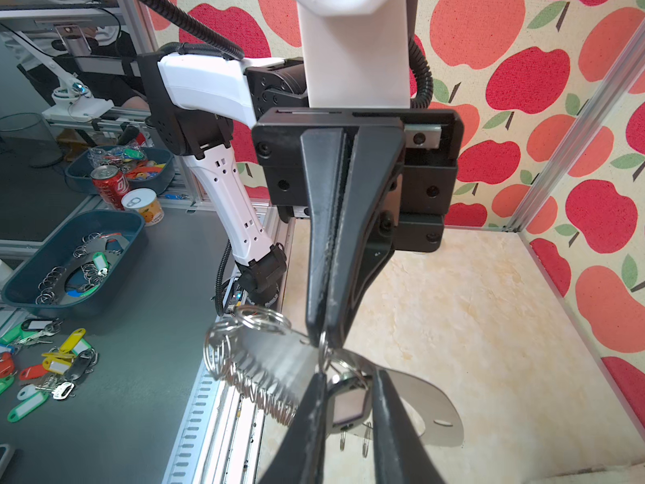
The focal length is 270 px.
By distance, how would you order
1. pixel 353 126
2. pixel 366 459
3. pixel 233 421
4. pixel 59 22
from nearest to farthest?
pixel 353 126 < pixel 366 459 < pixel 233 421 < pixel 59 22

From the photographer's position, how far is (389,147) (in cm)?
10.7

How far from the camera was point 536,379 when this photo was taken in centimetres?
53.1

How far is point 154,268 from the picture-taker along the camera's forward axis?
0.685 m

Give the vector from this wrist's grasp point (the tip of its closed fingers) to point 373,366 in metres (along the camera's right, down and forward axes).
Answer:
(0.011, -0.004, 0.005)

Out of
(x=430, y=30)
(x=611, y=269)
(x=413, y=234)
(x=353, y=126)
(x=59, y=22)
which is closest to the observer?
(x=353, y=126)

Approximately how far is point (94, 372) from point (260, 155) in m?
0.606

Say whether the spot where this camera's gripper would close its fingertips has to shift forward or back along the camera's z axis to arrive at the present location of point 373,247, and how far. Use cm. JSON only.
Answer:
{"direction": "forward", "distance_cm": 3.3}

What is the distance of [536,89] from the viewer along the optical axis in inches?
22.87

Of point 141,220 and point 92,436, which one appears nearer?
point 92,436

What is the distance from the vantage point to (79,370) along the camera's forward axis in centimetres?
53.2

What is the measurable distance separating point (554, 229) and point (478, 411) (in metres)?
0.544

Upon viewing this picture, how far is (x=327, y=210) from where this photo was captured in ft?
0.321

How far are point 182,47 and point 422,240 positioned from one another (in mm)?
375

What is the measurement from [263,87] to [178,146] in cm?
21.0

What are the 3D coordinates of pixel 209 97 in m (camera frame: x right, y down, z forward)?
(-0.122, -0.148, 0.305)

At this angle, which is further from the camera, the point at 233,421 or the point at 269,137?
the point at 233,421

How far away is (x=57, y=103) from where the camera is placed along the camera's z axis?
106.4 cm

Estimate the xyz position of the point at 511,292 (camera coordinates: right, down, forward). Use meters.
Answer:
(0.494, 0.123, 0.664)

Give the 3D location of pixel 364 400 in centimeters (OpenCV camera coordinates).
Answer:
(1.7, 5.7, 10.5)

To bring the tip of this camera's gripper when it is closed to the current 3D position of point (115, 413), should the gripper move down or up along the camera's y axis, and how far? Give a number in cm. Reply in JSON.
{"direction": "down", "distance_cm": 21.8}

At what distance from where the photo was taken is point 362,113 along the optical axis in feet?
0.420

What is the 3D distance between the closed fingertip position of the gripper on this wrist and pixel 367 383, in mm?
8

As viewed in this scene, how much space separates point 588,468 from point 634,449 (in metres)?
0.111

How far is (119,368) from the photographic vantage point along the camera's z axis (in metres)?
0.543

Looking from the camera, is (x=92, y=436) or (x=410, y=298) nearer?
(x=92, y=436)

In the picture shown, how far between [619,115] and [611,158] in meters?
0.093
